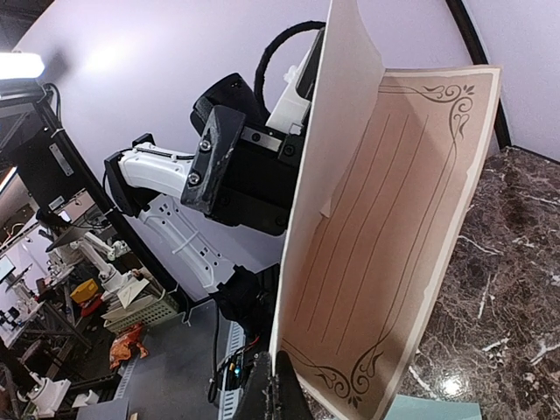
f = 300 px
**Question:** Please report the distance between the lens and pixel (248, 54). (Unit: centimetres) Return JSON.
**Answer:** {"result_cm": 58.5}

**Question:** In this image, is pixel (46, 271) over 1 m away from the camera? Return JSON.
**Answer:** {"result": true}

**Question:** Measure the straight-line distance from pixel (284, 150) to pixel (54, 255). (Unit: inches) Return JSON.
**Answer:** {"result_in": 156.9}

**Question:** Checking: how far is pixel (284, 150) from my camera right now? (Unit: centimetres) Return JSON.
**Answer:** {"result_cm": 19.4}

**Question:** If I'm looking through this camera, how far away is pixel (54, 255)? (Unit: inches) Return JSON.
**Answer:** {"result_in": 119.9}

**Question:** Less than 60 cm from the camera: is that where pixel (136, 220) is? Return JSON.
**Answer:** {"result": false}

